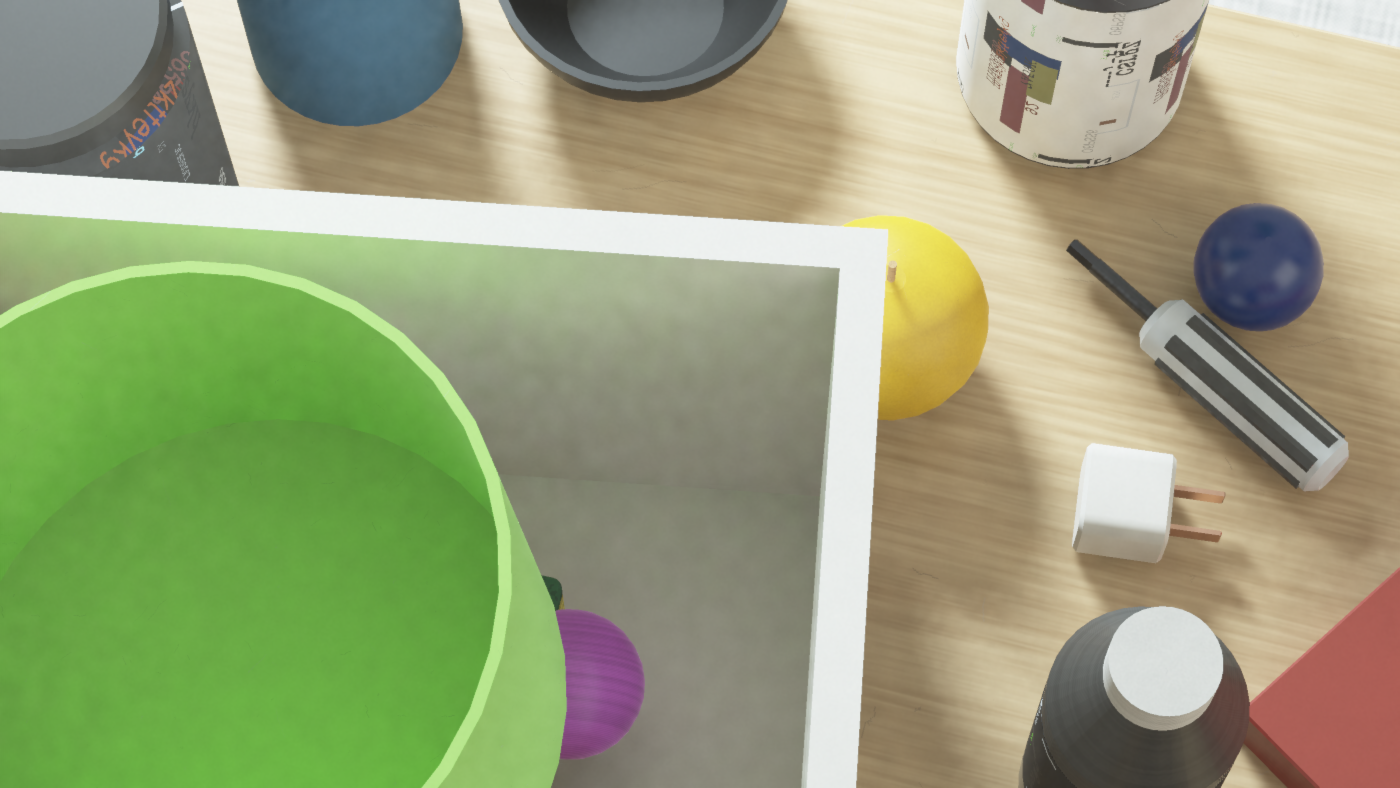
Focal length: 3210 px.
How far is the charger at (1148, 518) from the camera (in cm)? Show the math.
Real span ~ 3.3 cm
Edges: (1143, 560), (1158, 453)
Apparent span = sqrt((1158 - 1143)**2 + (560 - 453)**2) = 108 px
Distance from the camera = focal length * real span / apparent span = 3210 * 3.3 / 108 = 98.1 cm
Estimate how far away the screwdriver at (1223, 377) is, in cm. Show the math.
Real span ~ 11.0 cm
Edges: (1070, 243), (1334, 474)
Apparent span = sqrt((1334 - 1070)**2 + (474 - 243)**2) = 351 px
Distance from the camera = focal length * real span / apparent span = 3210 * 11.0 / 351 = 100.6 cm
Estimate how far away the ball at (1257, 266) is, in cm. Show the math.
Real span ~ 3.9 cm
Edges: (1212, 312), (1303, 221)
Apparent span = sqrt((1303 - 1212)**2 + (312 - 221)**2) = 129 px
Distance from the camera = focal length * real span / apparent span = 3210 * 3.9 / 129 = 97.0 cm
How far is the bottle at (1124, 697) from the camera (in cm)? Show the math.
Real span ~ 5.6 cm
Edges: (1041, 697), (1248, 697)
Apparent span = 1248 - 1041 = 207 px
Distance from the camera = focal length * real span / apparent span = 3210 * 5.6 / 207 = 86.8 cm
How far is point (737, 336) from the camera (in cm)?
87.6
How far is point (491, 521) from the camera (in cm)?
84.5
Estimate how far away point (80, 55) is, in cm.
88.3
